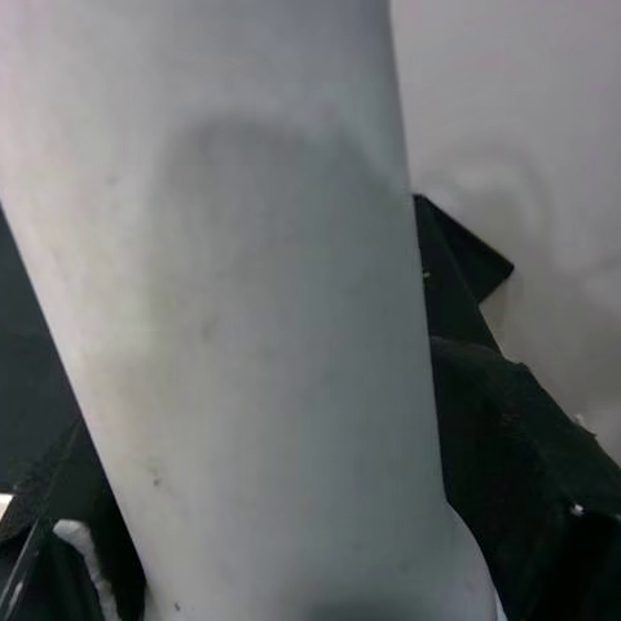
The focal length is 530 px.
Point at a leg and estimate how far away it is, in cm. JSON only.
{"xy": [229, 324], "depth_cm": 5.1}
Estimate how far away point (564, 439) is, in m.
0.063
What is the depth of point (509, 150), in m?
0.396
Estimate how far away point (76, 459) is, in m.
0.066
